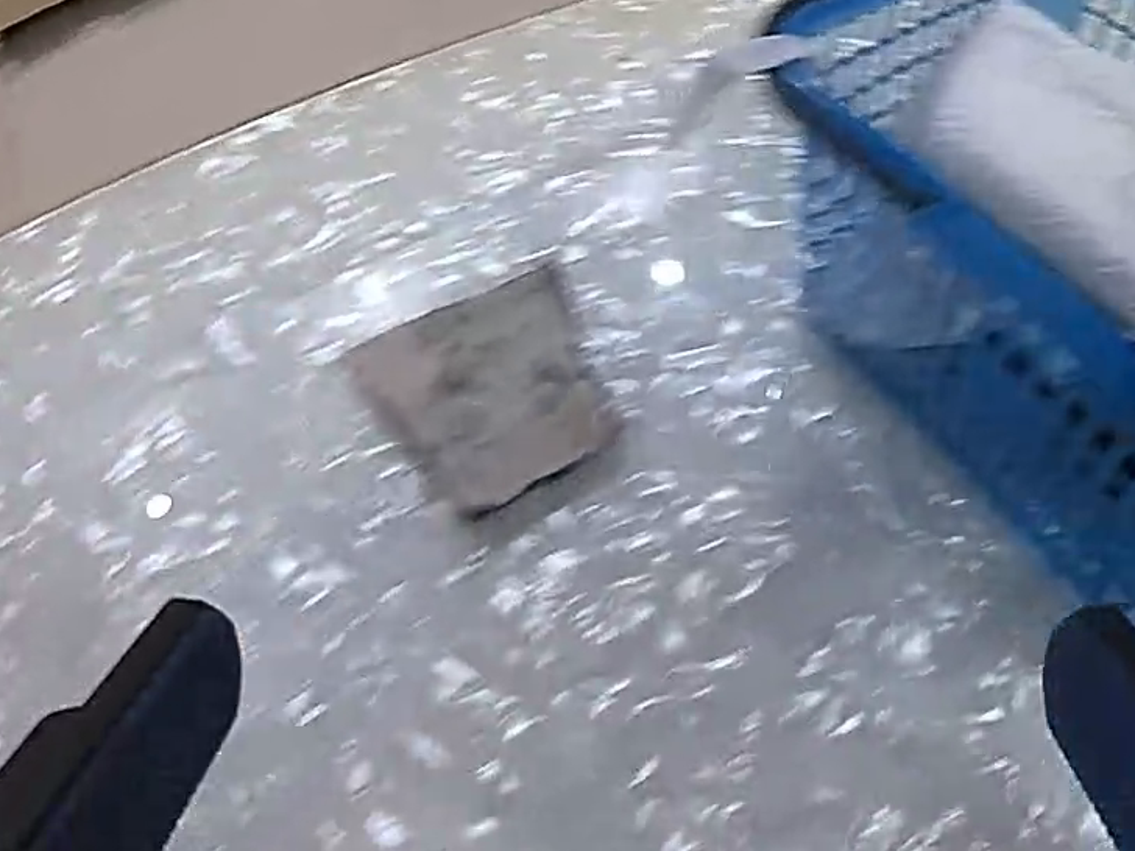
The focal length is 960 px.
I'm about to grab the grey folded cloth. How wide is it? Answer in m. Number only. 0.081
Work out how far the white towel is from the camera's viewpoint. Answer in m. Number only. 0.288
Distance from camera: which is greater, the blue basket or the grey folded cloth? grey folded cloth
